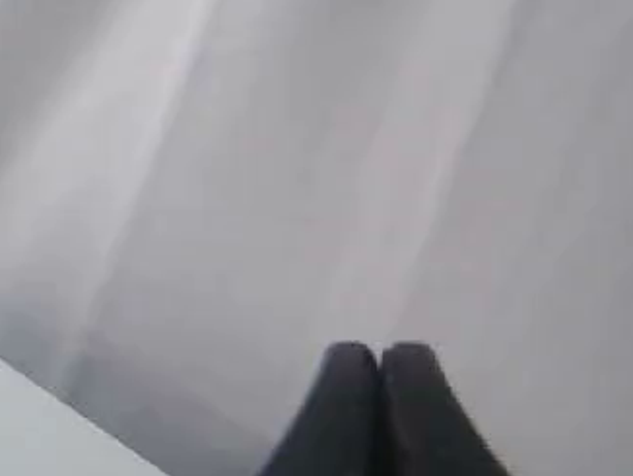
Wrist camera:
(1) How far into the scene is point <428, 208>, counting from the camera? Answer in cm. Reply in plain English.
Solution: Roughly 80.4 cm from the viewpoint.
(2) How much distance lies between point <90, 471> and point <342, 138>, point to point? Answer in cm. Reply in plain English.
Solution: roughly 33.3 cm
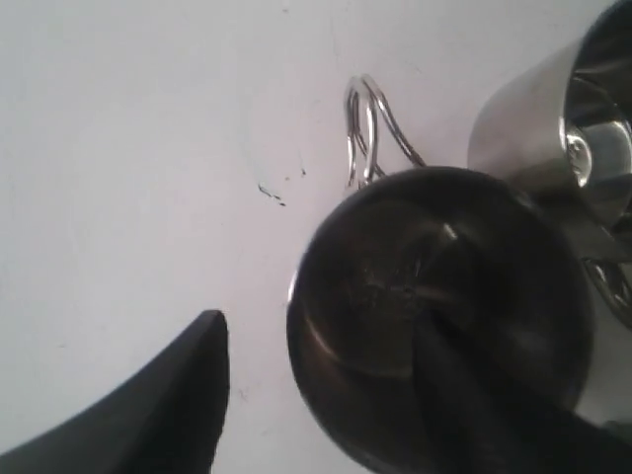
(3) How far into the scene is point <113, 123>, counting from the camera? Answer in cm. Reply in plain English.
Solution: Roughly 20.2 cm from the viewpoint.
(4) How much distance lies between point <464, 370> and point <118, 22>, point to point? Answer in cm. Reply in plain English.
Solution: roughly 19.4 cm
